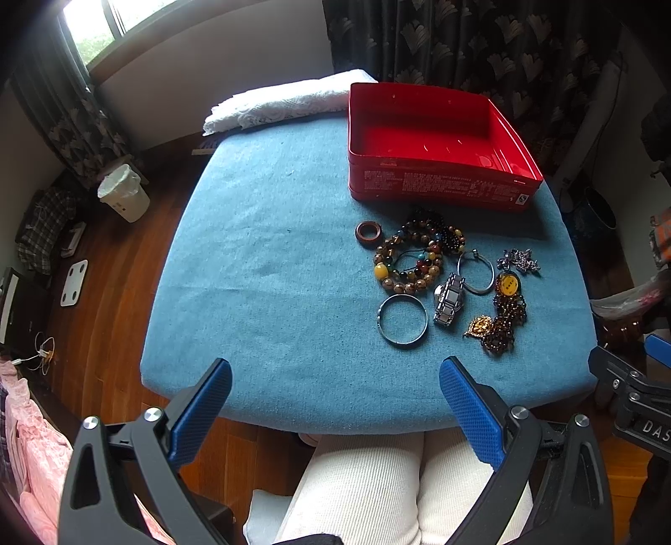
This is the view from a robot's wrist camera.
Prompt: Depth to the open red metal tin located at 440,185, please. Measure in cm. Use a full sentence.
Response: Relative to the camera, the open red metal tin located at 440,185 sits at a depth of 26.5 centimeters.

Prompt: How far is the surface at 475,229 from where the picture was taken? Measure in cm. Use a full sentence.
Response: The range from the camera to the surface at 475,229 is 27.7 centimeters.

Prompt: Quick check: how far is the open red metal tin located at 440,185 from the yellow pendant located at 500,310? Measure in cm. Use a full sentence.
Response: The straight-line distance between the open red metal tin located at 440,185 and the yellow pendant located at 500,310 is 15.5 centimeters.

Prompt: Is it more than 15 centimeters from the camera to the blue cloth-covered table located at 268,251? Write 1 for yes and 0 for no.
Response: 1

